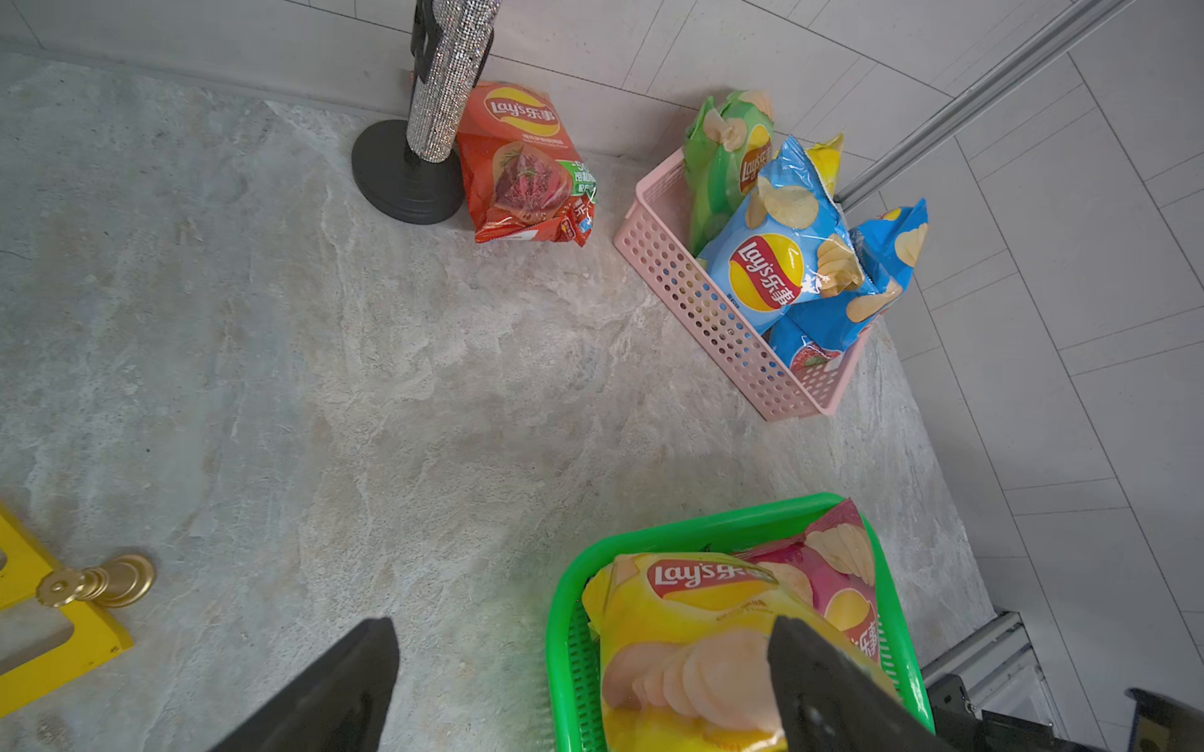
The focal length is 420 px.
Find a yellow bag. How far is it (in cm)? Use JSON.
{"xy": [683, 612], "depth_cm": 24.3}
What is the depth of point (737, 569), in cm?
26.9
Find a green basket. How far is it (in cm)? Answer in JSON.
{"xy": [742, 528], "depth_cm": 38.1}
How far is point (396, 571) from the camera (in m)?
0.340
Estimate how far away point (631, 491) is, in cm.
44.6
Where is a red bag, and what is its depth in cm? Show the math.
Location: (528, 181)
Edge pixels: (461, 161), (585, 165)
Span in the image = √((585 - 461)² + (165 - 161)²) = 124 px
Physical span ≈ 12.5 cm
Depth = focal length × physical span / span in the image = 420 × 12.5 / 124 = 42.3 cm
